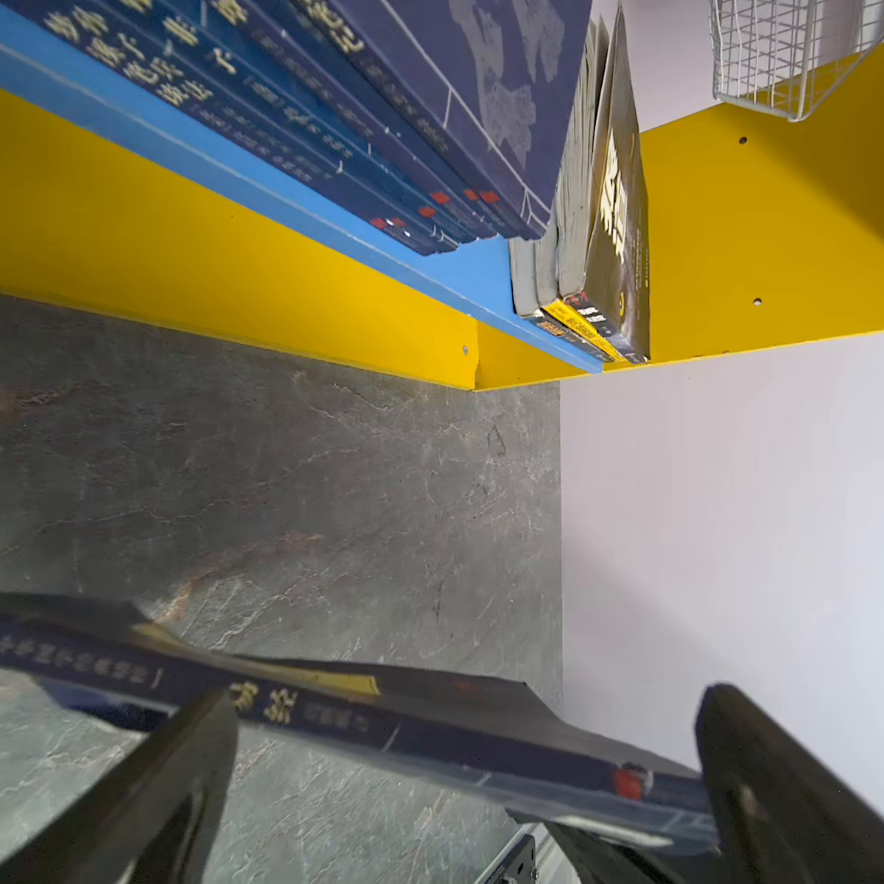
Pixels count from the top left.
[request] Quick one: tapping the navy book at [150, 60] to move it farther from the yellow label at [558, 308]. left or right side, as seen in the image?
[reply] right
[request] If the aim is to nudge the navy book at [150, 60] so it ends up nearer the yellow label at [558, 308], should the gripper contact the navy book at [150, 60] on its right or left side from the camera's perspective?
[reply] left
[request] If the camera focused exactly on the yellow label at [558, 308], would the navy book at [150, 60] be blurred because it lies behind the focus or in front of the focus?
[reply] in front of the focus
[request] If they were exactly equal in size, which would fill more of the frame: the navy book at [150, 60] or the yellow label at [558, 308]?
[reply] the navy book
